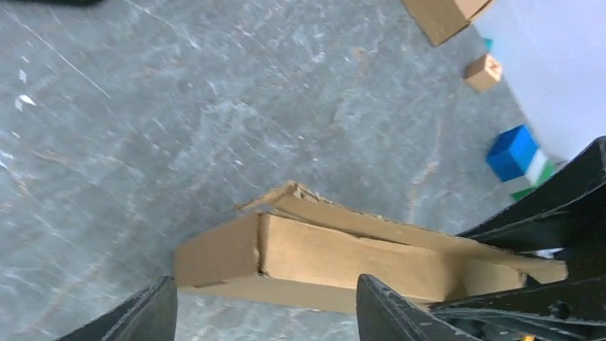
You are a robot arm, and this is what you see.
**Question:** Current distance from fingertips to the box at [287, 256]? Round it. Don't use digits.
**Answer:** Six centimetres

